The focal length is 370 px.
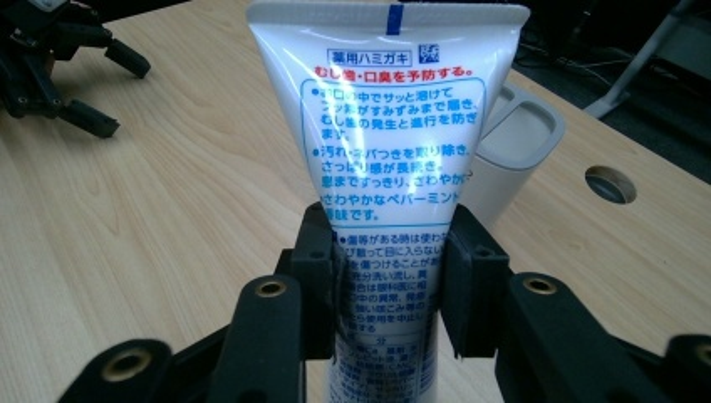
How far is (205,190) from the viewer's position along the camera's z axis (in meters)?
0.319

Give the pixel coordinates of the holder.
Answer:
(515, 155)

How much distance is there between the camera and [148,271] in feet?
0.889

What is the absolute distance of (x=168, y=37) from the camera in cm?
45.2

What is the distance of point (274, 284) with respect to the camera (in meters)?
0.068

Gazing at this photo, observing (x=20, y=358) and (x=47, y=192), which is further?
(x=47, y=192)

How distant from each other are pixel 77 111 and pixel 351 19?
0.342 m

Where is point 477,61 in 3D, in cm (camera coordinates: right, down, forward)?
(2.5, -2.8, 7.3)

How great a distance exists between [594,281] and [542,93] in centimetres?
25.2

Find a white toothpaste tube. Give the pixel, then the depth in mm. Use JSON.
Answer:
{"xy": [391, 143], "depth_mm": 75}

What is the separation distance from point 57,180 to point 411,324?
0.357 m

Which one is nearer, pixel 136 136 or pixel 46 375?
pixel 46 375

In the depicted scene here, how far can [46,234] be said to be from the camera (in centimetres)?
28.2

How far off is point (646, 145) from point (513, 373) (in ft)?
6.091

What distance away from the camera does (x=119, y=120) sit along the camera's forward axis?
36.1cm

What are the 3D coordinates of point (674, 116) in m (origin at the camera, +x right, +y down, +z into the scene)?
(1.424, -0.376, 1.610)

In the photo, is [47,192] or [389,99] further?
[47,192]

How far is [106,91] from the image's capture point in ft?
1.264

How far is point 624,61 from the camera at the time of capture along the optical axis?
1827 mm
